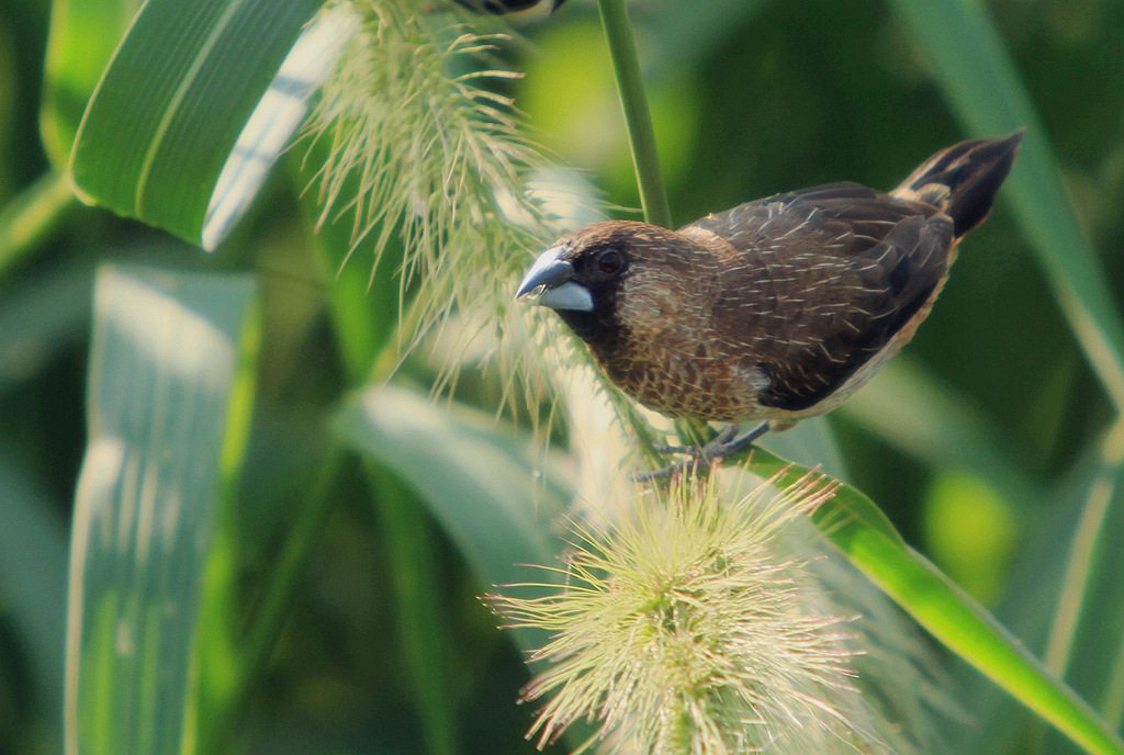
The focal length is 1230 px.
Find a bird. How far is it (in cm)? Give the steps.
Location: (767, 291)
Edges: (588, 345), (988, 210)
Span in the image = √((988 − 588)² + (345 − 210)²) = 422 px
True span ≈ 8.0 cm
Distance from the camera = focal length × true span / span in the image = 1230 × 8.0 / 422 = 23.3 cm
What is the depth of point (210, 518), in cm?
23.9
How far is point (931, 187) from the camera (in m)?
0.28
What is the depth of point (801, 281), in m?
0.24
